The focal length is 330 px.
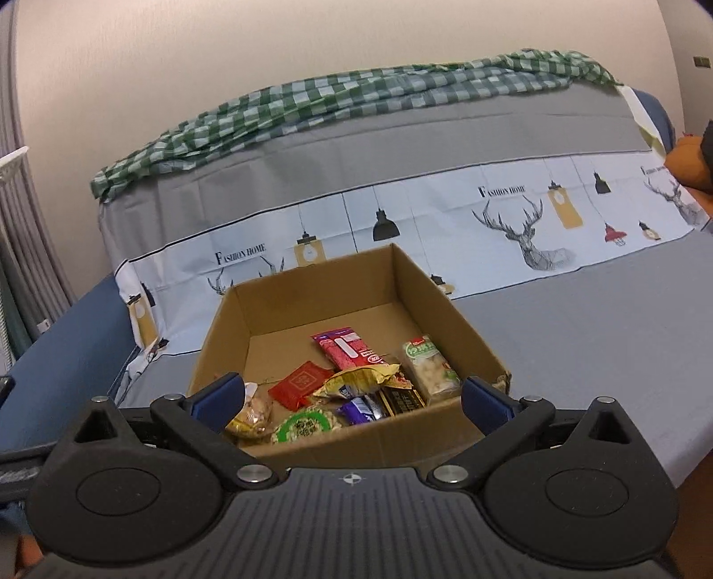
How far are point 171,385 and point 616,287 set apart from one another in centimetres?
84.4

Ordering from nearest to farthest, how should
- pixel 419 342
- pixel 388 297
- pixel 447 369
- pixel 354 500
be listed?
pixel 354 500 → pixel 447 369 → pixel 419 342 → pixel 388 297

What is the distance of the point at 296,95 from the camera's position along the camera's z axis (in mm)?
679

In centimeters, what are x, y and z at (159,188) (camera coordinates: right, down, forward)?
(-45.9, -26.4, 66.3)

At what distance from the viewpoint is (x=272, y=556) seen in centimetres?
3.7

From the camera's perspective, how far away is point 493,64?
0.68 m

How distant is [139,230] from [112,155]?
0.36 meters

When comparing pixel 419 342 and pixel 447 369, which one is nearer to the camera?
pixel 447 369

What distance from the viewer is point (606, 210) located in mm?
647

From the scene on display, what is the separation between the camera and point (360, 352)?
0.44 metres

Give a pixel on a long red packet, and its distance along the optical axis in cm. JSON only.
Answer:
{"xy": [350, 350], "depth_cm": 44.5}

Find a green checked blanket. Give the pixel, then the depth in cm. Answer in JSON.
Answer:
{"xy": [356, 93], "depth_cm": 65.4}

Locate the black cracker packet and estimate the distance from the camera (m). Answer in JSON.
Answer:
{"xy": [403, 398], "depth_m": 0.342}

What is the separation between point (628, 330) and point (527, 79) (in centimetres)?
70.7

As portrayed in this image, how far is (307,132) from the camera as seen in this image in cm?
67.0

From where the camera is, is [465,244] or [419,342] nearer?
[419,342]

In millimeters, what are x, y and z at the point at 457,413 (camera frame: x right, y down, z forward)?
(77, 84, 226)

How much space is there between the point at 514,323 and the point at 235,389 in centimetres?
47.8

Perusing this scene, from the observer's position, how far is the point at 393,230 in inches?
27.57

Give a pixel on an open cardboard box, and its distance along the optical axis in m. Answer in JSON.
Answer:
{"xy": [311, 293], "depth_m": 0.542}

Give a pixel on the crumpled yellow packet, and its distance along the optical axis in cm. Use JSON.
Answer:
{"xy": [361, 379], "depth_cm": 35.0}

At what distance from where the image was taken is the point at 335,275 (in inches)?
20.99
